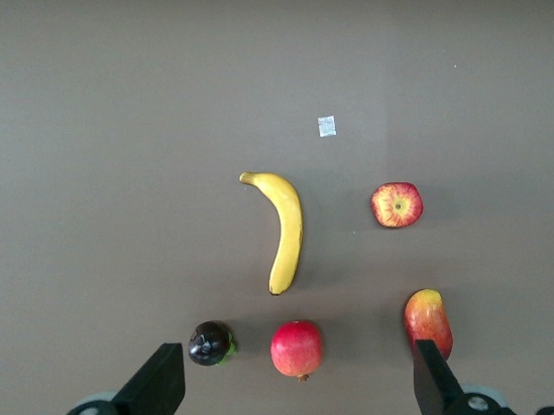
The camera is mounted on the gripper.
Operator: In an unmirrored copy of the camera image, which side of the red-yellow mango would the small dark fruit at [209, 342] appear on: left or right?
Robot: left
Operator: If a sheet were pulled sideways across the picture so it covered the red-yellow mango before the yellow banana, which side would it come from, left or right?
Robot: right
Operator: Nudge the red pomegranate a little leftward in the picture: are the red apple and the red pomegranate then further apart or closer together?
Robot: further apart
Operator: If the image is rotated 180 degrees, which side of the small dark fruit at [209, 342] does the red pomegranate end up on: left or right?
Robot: left
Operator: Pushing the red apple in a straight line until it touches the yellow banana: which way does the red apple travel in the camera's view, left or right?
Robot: left
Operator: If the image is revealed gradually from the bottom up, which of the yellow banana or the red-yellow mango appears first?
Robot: the red-yellow mango
